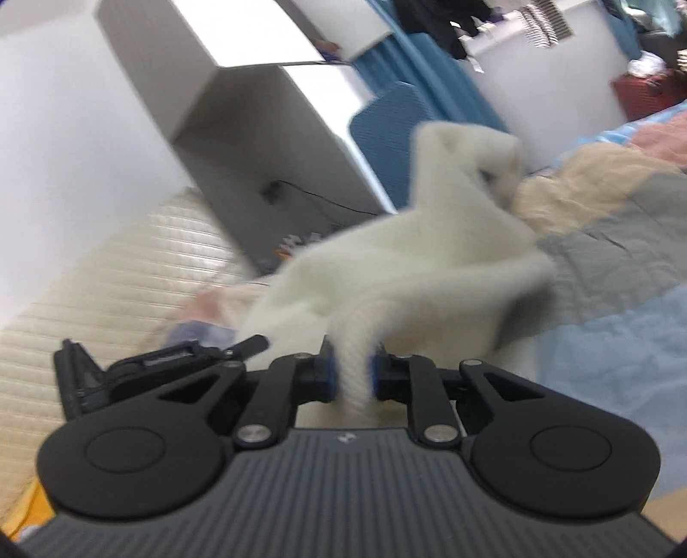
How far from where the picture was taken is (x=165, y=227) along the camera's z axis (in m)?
1.06

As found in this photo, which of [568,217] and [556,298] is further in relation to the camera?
[568,217]

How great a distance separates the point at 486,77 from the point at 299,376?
83.64 inches

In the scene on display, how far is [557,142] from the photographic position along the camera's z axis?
162.0 cm

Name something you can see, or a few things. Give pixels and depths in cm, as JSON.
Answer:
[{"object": "blue chair", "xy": [386, 128], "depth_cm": 121.5}, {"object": "quilt", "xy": [609, 274], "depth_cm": 22.6}]

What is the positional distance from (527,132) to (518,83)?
325mm

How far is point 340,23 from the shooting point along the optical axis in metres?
1.62

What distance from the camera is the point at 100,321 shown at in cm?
77.5

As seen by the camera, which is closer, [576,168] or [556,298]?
[556,298]

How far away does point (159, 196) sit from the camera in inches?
47.50

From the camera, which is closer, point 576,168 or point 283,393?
point 283,393

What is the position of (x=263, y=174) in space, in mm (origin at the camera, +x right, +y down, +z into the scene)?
(-428, -468, 1526)

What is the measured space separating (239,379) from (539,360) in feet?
0.74

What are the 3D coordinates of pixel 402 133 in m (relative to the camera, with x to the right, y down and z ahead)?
(0.217, -0.537, 1.195)

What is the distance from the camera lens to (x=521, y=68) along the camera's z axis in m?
1.47

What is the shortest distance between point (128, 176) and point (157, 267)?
1.647 ft

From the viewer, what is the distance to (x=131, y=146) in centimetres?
114.2

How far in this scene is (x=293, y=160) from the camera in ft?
4.70
